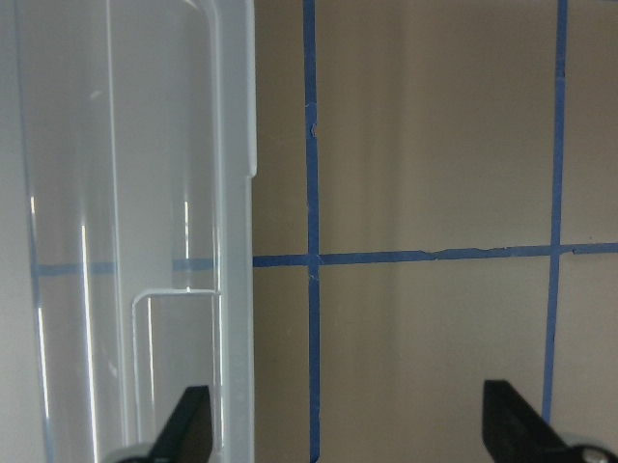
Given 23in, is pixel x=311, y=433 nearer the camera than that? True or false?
true
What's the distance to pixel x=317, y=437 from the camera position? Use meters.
0.423
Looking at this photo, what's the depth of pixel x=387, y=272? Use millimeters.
413
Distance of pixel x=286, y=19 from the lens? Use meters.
0.374
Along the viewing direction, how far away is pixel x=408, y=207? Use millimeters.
408
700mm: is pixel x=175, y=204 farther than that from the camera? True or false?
false
